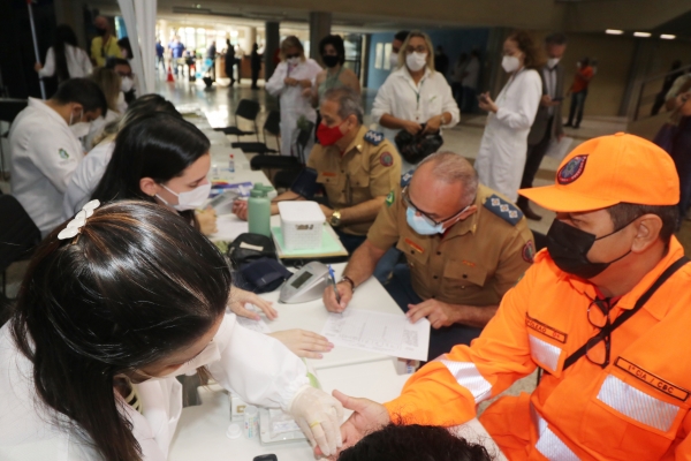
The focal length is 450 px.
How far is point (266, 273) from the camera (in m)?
1.664
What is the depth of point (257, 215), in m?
2.049
